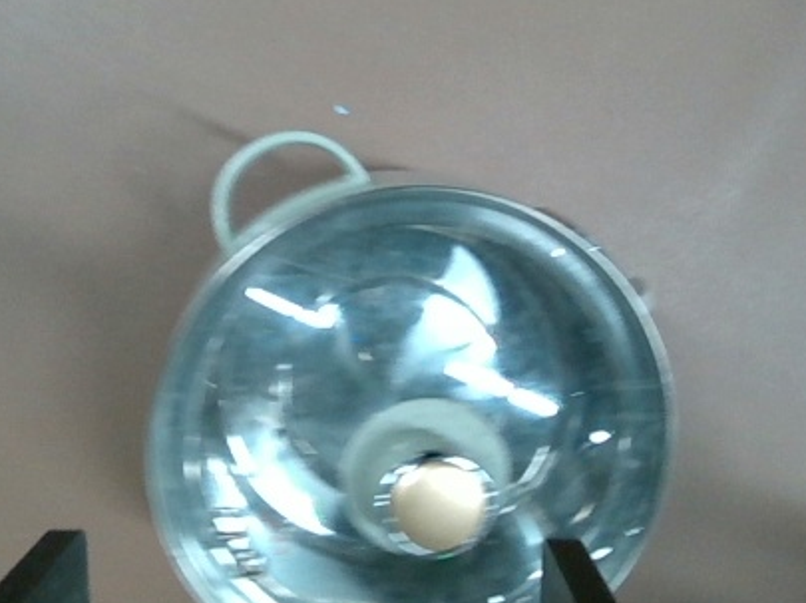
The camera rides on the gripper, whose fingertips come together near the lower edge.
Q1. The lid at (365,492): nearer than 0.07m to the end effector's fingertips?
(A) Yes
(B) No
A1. (B) No

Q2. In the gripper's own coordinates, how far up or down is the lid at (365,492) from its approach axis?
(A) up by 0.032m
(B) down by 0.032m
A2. (B) down by 0.032m

